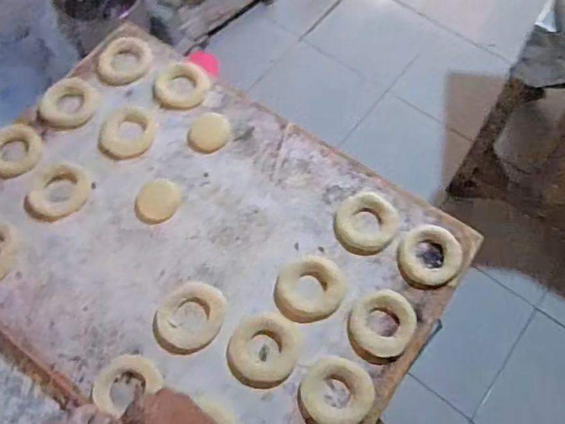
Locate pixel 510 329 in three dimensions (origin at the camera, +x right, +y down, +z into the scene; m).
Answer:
(0.663, 0.342, 1.507)

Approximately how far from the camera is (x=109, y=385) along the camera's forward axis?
1.838ft

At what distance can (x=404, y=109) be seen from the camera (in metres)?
1.82

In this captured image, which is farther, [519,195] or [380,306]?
[519,195]

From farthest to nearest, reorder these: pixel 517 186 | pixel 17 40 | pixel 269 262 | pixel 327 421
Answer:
pixel 17 40 > pixel 517 186 > pixel 269 262 > pixel 327 421

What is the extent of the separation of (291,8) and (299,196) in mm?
1550

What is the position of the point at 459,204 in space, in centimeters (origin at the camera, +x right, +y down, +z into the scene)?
(56.2, -2.4, 164.4)

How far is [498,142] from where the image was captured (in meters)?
1.52

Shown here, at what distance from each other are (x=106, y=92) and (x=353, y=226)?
0.39 meters

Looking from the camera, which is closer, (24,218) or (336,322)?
(336,322)

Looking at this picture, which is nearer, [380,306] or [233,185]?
[380,306]

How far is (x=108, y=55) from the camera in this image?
73.8 cm

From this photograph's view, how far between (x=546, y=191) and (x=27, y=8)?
171.7 cm

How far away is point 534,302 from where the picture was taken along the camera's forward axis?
58.40 inches

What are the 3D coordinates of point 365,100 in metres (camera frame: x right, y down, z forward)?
(0.296, -0.396, 1.843)

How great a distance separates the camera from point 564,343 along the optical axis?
146.1cm

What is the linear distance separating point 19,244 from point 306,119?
4.124 ft

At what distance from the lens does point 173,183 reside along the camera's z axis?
664mm

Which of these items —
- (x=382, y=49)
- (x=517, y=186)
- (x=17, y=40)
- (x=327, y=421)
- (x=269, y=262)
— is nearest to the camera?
(x=327, y=421)

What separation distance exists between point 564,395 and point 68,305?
1385mm

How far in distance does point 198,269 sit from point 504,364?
1236 mm

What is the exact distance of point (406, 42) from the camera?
6.616 feet

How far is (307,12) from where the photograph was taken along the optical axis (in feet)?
6.59
